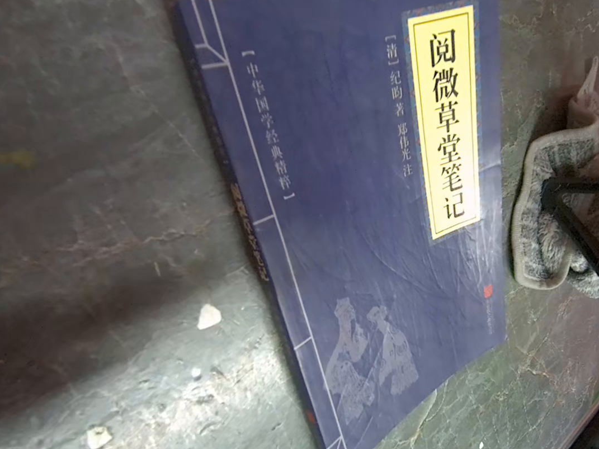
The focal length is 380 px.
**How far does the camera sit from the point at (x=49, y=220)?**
11.9 centimeters

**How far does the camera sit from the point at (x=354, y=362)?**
16.5 centimeters

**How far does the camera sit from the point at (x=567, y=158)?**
24.6 centimeters

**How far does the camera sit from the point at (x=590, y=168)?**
24.8 centimeters

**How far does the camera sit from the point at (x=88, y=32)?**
12.3 centimeters

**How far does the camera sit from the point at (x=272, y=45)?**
14.0 centimeters

